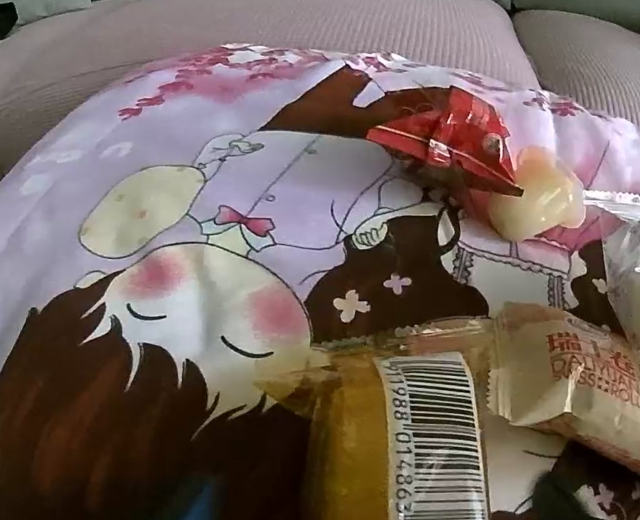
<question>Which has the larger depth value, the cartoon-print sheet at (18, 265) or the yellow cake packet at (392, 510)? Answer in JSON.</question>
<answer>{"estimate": "cartoon-print sheet"}</answer>
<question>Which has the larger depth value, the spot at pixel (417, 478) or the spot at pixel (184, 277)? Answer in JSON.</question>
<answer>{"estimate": "spot at pixel (184, 277)"}</answer>
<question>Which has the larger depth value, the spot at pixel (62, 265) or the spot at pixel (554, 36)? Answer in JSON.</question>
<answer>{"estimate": "spot at pixel (554, 36)"}</answer>
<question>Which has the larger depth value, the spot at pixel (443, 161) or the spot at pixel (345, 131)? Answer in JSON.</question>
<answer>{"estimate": "spot at pixel (345, 131)"}</answer>
